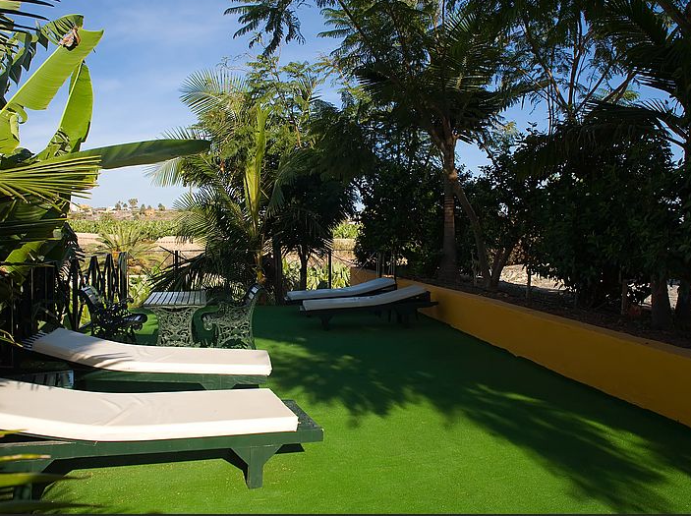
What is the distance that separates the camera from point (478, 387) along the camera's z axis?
6096mm

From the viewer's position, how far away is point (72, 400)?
379 centimetres

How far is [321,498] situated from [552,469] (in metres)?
1.56

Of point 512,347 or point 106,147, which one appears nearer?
point 106,147

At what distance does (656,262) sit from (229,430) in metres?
4.35

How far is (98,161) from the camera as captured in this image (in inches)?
110

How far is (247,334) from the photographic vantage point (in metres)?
7.15

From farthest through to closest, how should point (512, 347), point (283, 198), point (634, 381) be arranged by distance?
point (283, 198), point (512, 347), point (634, 381)

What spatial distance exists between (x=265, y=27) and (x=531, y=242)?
231 inches

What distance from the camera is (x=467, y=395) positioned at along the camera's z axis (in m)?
5.78

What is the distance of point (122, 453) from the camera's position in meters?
3.37

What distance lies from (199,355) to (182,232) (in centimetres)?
923

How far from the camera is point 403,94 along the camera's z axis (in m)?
10.4

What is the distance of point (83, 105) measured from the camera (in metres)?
5.14

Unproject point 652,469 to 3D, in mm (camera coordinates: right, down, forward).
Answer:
(2021, 1394, 4012)

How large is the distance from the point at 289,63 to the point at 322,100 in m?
3.48

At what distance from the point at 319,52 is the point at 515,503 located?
20087 millimetres

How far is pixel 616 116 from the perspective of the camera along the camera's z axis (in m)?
6.85

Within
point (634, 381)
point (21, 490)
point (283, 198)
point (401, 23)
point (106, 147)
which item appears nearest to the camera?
point (21, 490)

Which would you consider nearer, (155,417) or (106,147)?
(155,417)

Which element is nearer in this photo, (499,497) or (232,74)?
(499,497)

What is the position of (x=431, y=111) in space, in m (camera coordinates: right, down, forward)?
(1.60, -2.72, 11.24)

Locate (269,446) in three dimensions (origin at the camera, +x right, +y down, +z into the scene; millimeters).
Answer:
(-460, 1143, 3650)
